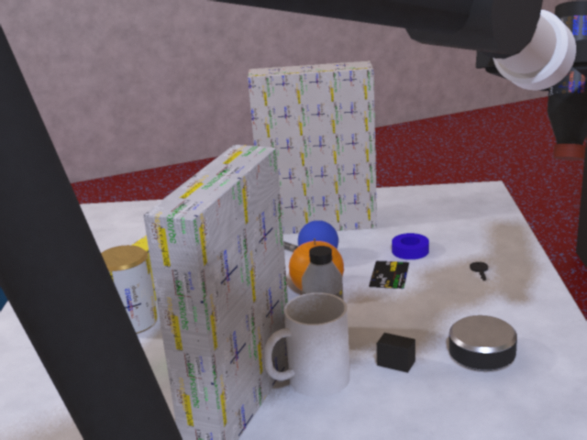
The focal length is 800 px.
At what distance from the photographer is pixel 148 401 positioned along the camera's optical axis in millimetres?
464

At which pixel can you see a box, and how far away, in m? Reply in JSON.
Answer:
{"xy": [220, 290], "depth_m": 0.830}

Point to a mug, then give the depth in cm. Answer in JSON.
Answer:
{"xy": [314, 345], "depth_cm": 94.4}

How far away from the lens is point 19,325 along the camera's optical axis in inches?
46.24

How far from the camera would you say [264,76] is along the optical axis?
4.207 feet

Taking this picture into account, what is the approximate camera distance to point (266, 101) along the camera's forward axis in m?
1.299

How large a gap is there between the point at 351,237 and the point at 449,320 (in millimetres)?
303

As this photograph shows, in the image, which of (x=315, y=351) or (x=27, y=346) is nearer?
(x=315, y=351)

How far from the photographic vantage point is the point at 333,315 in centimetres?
100.4

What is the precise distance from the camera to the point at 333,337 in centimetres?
94.5

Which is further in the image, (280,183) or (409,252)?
(280,183)

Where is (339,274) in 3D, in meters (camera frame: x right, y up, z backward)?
(0.061, -0.072, -1.050)

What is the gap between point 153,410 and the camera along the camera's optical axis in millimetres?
469

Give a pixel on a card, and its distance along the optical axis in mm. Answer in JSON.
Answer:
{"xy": [389, 274], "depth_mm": 1242}

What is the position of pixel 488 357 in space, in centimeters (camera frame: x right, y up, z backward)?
(24.1, -16.9, -98.6)

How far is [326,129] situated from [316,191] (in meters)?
0.111

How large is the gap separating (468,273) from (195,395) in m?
0.539

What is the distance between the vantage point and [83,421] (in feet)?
1.487

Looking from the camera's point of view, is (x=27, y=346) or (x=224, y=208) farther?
(x=27, y=346)

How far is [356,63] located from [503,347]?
1.812 ft
